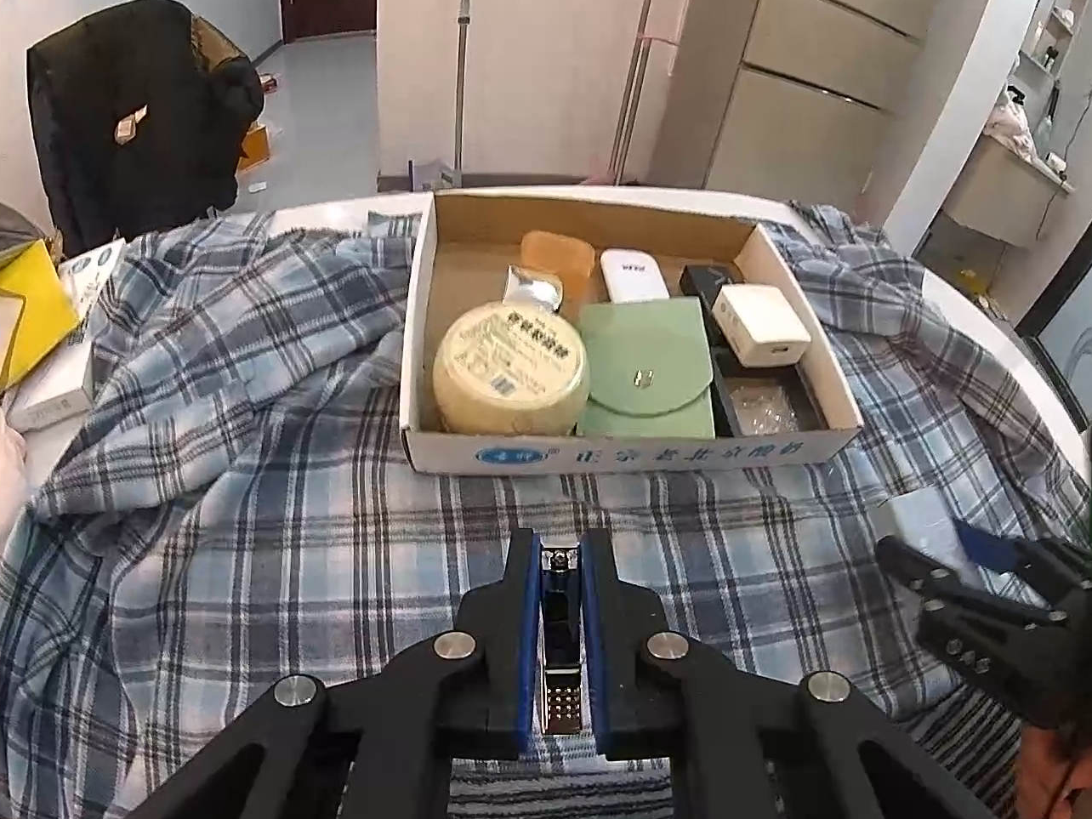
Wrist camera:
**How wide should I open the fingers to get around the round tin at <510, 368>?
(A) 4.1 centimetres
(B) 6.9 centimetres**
(B) 6.9 centimetres

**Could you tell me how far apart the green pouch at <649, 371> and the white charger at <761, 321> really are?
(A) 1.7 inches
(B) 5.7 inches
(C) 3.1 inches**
(C) 3.1 inches

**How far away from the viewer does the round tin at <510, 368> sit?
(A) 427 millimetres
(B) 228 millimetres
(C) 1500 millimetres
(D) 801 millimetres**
(B) 228 millimetres

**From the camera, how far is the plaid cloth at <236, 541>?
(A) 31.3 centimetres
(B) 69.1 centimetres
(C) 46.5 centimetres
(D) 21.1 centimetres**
(D) 21.1 centimetres

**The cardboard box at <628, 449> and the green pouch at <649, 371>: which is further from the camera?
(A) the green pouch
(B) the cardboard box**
(A) the green pouch

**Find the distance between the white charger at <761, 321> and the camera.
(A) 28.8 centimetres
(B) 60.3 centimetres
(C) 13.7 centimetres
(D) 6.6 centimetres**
(A) 28.8 centimetres

